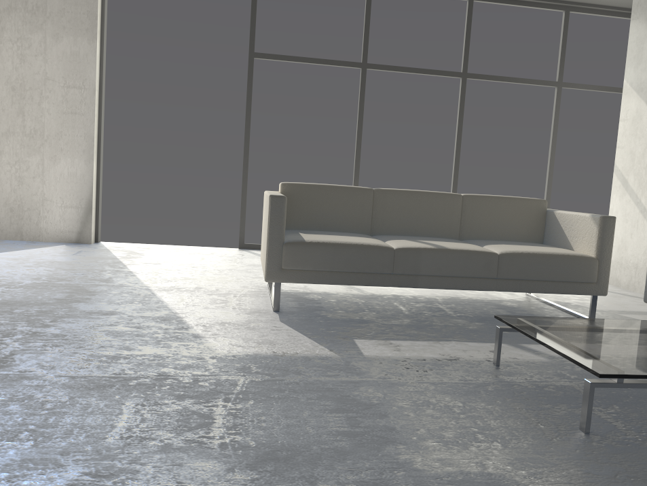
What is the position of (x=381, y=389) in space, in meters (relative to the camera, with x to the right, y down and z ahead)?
(0.20, 0.49, 2.01)

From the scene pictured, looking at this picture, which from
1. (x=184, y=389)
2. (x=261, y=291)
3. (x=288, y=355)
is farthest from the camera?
(x=261, y=291)

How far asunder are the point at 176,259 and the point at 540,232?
2655mm

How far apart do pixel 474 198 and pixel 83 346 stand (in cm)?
246

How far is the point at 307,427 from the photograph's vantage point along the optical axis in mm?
1672

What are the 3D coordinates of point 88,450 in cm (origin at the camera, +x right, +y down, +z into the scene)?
(-56, 50, 145)

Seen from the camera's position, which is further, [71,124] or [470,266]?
[71,124]

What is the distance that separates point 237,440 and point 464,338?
1.49 metres

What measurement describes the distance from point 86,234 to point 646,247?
14.7 ft

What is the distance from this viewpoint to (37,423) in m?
1.59

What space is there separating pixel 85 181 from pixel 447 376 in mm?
3972

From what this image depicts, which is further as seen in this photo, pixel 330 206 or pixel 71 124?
pixel 71 124

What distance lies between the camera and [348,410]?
1.82 m

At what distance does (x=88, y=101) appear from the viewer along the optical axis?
16.6 ft

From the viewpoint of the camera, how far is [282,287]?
12.4 ft

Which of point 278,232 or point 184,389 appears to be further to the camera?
point 278,232

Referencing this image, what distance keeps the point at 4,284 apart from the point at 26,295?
33 cm

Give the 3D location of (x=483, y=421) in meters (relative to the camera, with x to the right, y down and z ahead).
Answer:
(0.48, 0.53, 1.79)

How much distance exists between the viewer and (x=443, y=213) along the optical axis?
3.73 meters

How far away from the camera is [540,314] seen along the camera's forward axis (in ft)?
11.3

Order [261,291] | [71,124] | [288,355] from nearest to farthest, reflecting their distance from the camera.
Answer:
[288,355]
[261,291]
[71,124]

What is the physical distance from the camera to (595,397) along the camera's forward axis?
2065 millimetres

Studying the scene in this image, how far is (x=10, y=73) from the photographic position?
16.3 feet
